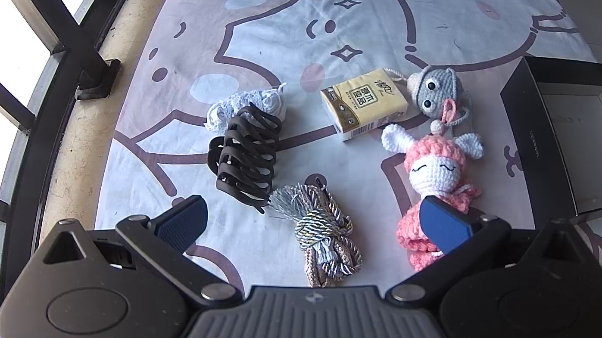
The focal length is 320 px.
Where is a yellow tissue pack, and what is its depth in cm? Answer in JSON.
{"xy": [364, 104], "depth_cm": 31.4}
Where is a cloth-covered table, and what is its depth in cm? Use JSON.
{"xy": [356, 11], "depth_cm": 42.5}
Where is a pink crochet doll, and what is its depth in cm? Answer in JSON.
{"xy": [438, 179], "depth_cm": 25.3}
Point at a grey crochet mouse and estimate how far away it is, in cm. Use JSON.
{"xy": [438, 91], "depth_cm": 29.7}
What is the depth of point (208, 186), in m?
0.313
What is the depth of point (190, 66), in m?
0.401
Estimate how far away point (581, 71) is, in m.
0.293
